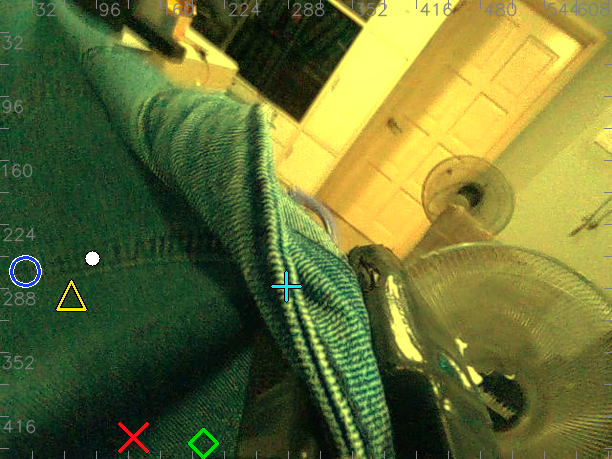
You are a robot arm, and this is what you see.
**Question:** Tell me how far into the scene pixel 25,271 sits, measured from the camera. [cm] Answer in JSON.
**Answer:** {"value_cm": 11}

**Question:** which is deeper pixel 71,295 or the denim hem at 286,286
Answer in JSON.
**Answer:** {"value": "pixel 71,295"}

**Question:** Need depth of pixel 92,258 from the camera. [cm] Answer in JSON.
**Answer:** {"value_cm": 11}

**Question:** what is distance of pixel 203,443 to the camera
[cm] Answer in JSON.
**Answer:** {"value_cm": 8}

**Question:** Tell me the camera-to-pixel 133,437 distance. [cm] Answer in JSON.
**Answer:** {"value_cm": 8}

